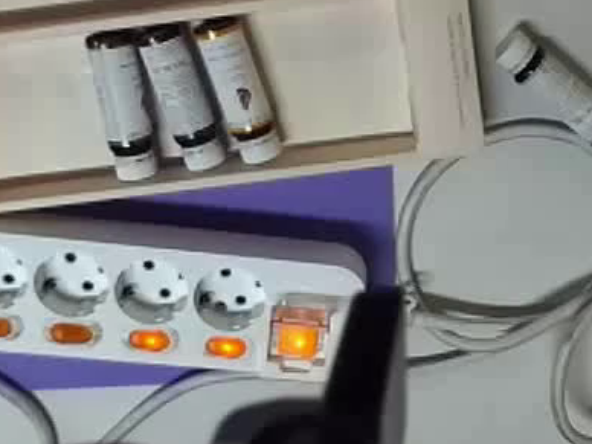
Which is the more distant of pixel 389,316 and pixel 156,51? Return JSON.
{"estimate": "pixel 156,51"}

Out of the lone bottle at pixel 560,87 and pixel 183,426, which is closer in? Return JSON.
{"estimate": "lone bottle at pixel 560,87"}

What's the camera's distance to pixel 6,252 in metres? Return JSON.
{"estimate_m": 0.648}

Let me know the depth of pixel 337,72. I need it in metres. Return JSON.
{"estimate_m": 0.622}

